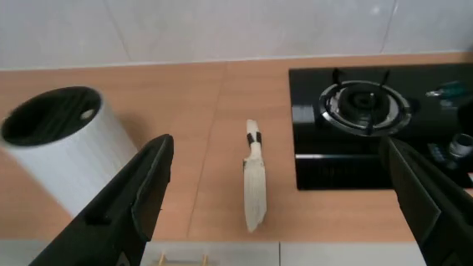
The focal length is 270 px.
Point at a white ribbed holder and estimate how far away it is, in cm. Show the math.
Location: (73, 164)
Opposite edges: (34, 178), (106, 104)
Size in pixels = sqrt((106 - 34)^2 + (178 - 104)^2) = 103 px
Physical size ≈ 14.2 cm
Distance = focal length * physical size / size in pixels = 270 * 14.2 / 103 = 37.2 cm
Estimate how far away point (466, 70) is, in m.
0.726
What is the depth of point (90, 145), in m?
0.406
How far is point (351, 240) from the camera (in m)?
0.449
